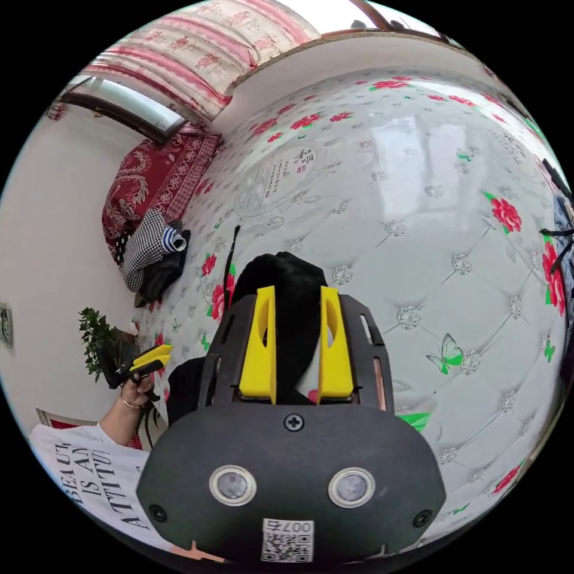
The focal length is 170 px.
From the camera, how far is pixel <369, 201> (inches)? 12.9 in
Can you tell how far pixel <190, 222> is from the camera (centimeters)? 93.7 cm
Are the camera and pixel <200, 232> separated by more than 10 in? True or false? True
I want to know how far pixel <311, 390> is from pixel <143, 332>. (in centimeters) 141.6 cm
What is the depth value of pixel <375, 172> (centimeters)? 33.3 cm
